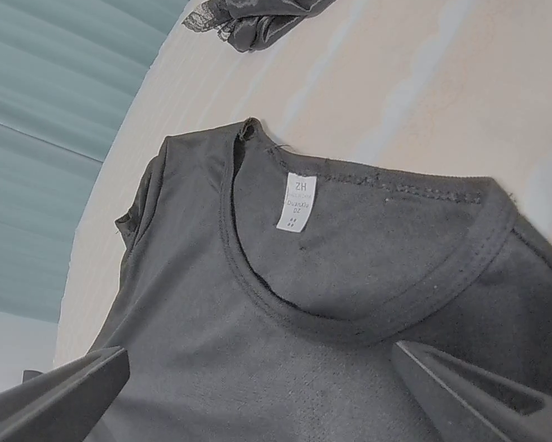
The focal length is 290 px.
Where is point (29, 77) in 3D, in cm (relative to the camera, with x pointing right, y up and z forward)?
(-122.5, 71.1, 104.5)

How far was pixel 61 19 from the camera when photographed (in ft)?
3.169

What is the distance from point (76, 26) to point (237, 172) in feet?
4.938

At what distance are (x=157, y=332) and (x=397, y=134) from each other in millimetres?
241

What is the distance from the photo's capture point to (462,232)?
9.4cm

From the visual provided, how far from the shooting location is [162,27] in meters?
1.186

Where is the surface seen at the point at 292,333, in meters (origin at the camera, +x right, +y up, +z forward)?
(0.009, -0.054, 0.136)

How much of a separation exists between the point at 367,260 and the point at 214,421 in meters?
0.128

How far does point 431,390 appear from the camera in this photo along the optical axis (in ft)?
0.231

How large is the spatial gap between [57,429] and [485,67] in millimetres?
188

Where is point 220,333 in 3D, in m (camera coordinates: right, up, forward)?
(-0.034, -0.071, 0.173)

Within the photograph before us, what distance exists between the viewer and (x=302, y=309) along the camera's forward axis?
13.7cm

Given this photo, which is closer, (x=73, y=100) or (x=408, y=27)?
(x=408, y=27)

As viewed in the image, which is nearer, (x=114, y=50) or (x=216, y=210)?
(x=216, y=210)

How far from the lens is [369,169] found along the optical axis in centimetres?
13.0

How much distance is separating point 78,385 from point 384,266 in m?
0.111

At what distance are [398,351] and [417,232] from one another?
45 mm

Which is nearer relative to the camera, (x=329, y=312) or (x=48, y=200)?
(x=329, y=312)

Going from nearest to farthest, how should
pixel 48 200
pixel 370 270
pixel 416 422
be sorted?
pixel 416 422 → pixel 370 270 → pixel 48 200

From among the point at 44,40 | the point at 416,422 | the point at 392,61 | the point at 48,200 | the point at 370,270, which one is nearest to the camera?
the point at 416,422

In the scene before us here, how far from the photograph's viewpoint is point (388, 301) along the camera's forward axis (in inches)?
4.19

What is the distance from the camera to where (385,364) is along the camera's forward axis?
0.101 m

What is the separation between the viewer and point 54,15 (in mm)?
939
